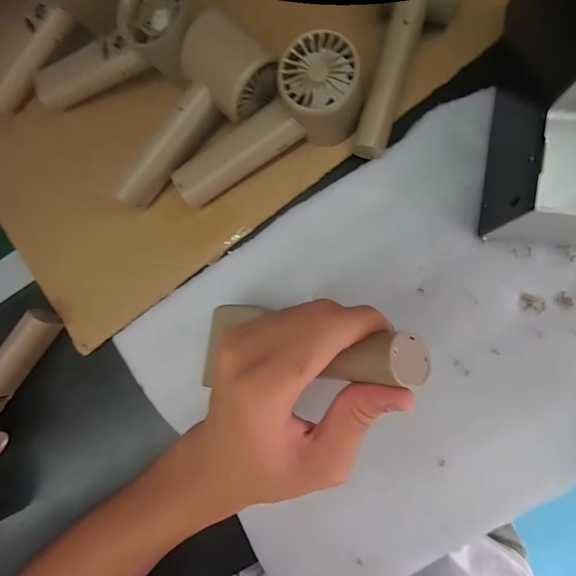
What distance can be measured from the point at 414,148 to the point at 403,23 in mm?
82

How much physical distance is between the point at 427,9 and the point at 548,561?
138.2 centimetres

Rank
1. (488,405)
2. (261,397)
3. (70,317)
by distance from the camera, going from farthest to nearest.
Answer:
(70,317) > (488,405) > (261,397)

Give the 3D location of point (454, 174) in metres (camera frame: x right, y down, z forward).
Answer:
(0.126, -0.086, 0.263)

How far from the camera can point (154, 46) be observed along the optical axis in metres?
0.251

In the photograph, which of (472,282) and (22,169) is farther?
(22,169)

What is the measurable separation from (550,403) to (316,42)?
0.964 feet

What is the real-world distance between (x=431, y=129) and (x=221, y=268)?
0.657 ft

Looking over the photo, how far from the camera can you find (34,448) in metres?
0.318

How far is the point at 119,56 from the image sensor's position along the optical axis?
0.887ft

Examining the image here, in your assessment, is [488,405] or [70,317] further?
[70,317]

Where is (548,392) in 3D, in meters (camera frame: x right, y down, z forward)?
(0.184, 0.074, 0.246)

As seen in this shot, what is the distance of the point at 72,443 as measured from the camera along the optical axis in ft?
1.041

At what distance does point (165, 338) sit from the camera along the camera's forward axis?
0.949 feet

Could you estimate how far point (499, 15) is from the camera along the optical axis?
0.264 meters

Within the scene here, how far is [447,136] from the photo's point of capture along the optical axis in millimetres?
268

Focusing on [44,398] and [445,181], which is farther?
[44,398]

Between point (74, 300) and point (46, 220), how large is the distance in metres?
0.094

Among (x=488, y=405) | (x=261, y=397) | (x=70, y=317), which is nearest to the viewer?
(x=261, y=397)

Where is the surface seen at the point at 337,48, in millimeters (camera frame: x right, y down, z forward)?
(32, -155, 226)

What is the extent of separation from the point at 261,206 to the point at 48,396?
0.853 ft

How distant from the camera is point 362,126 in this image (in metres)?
0.252

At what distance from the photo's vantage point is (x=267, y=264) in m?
0.287
